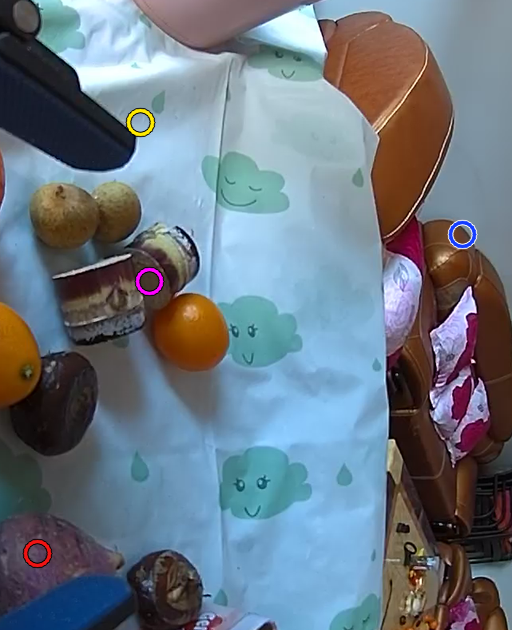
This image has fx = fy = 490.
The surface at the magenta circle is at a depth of 210 mm.
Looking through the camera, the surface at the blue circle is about 2479 mm away.
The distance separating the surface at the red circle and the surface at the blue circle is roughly 2689 mm.
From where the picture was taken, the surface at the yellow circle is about 240 mm away.
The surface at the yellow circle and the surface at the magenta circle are 93 mm apart.
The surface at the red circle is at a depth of 122 mm.
